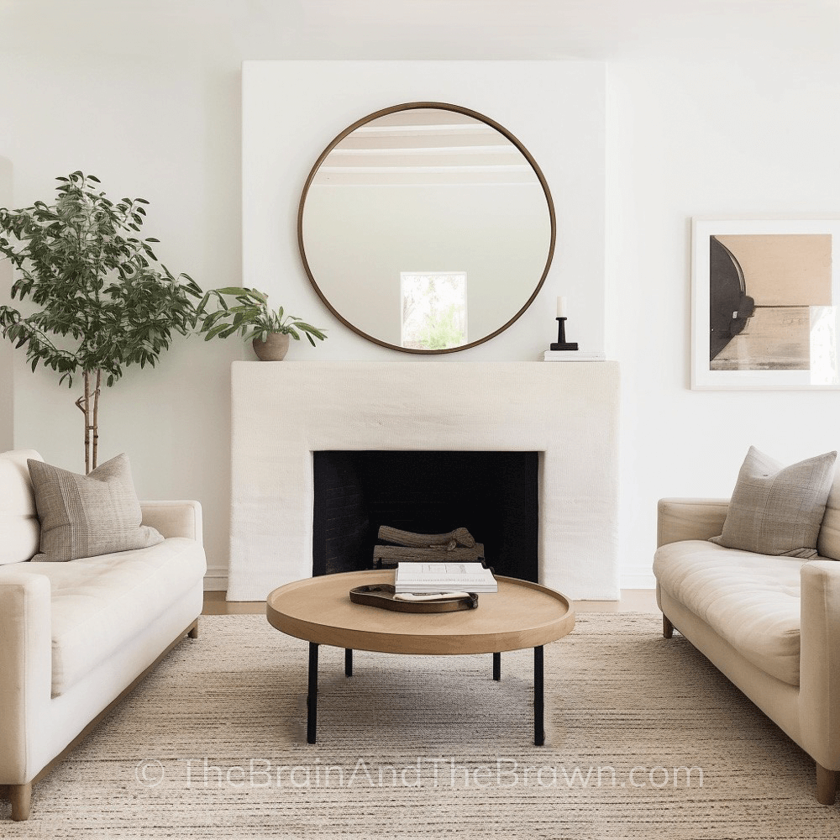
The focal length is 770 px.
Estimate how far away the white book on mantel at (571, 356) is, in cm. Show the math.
Opposite edges: (543, 355), (605, 355)
True span ~ 30.3 cm
Apparent span = 605 - 543 = 62 px
Distance from the camera = focal length * true span / apparent span = 770 * 30.3 / 62 = 376.3 cm
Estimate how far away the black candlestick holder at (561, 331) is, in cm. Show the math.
Opposite edges: (562, 317), (562, 350)
True span ~ 16.6 cm
Apparent span = 350 - 317 = 33 px
Distance from the camera = focal length * true span / apparent span = 770 * 16.6 / 33 = 387.3 cm
